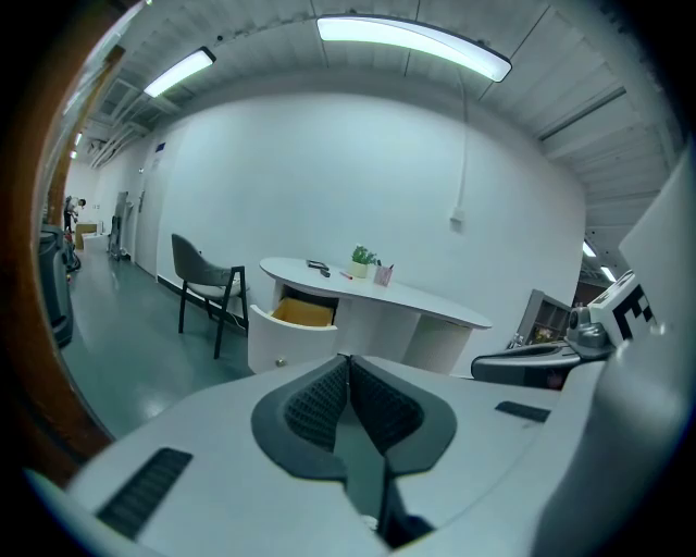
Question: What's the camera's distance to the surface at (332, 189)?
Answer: 113.0 cm

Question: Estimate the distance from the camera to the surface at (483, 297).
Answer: 108.8 cm

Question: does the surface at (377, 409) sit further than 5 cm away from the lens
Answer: yes

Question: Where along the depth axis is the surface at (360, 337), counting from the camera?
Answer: 124.3 cm

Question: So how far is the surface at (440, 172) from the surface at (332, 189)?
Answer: 83.4 cm

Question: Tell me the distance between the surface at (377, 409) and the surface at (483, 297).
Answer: 147.8 cm

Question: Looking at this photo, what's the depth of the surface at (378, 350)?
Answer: 123.9 cm

